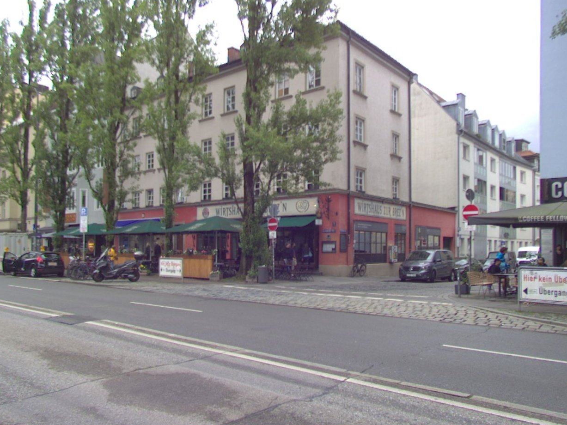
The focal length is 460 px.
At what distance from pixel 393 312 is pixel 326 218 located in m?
14.9

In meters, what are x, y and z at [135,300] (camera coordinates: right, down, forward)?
(-4.46, 2.59, 13.61)

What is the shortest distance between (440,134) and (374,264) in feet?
58.8

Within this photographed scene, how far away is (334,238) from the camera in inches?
1014

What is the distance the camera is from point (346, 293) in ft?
53.9

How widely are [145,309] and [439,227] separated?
30481 mm

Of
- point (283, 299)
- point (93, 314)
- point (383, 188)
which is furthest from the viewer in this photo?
point (383, 188)

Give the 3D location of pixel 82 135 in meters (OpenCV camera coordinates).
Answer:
(-12.70, -4.70, 28.72)

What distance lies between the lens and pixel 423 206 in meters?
34.5

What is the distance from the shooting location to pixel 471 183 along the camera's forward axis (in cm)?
4326

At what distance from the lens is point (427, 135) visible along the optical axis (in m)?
42.1

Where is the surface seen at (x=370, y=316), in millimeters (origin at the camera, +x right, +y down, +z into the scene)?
(2094, 2429, 11071)

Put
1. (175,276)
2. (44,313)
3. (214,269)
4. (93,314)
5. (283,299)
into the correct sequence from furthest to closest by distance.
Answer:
(214,269)
(175,276)
(283,299)
(93,314)
(44,313)

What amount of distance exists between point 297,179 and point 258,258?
4.18 meters

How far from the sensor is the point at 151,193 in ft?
123

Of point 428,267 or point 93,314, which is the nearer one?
point 93,314

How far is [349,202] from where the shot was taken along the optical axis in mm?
26403

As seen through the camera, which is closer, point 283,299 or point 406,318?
point 406,318

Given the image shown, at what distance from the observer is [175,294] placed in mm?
16248

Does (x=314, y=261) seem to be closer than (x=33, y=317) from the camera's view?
No

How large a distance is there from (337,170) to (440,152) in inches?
744

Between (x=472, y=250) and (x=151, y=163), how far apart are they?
29.5m

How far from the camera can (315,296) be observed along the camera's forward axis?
15012 mm
